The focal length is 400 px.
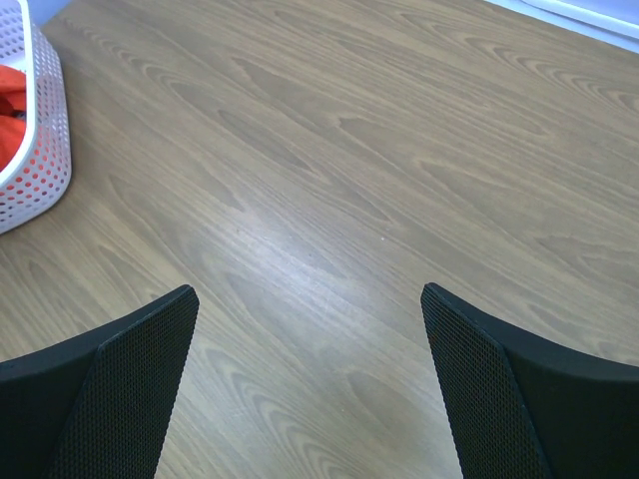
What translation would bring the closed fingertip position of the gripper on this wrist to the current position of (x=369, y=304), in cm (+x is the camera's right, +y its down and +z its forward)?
(5.0, 3.8, 21.4)

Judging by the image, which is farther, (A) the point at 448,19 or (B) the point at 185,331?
(A) the point at 448,19

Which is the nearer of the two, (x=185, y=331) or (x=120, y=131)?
(x=185, y=331)

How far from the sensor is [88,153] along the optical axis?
19.85 inches

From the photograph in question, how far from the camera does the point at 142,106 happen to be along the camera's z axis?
518 millimetres

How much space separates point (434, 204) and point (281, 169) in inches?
6.68

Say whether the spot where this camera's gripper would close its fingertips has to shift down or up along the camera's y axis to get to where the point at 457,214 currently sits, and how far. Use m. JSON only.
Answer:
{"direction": "up", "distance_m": 0.047}

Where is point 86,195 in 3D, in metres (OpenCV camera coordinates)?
(-0.288, -0.058, 0.479)

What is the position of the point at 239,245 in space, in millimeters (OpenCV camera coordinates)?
(-86, 4, 411)

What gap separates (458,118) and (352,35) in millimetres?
183

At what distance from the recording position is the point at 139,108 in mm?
518

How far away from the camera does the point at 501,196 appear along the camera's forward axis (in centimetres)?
37.9

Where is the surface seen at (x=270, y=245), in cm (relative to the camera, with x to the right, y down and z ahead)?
(-5.3, 0.4, 40.5)

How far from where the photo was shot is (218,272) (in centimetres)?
40.5

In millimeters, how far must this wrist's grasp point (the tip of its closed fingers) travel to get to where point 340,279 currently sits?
230

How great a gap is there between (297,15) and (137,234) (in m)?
0.355

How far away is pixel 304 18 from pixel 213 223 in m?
0.309

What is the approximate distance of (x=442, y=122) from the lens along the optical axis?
0.423 meters

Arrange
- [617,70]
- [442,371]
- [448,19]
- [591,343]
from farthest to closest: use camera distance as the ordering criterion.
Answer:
[448,19] → [617,70] → [591,343] → [442,371]

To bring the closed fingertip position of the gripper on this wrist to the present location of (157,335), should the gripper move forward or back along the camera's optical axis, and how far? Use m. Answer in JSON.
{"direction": "back", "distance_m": 0.034}

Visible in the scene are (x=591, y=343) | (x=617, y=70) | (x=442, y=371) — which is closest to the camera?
(x=442, y=371)

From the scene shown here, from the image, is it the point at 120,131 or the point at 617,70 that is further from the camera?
the point at 120,131

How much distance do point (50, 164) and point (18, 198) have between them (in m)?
0.049

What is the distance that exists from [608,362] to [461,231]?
0.308 m

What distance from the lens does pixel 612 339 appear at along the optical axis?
31.6cm

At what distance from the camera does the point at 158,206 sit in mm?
451

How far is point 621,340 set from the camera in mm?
315
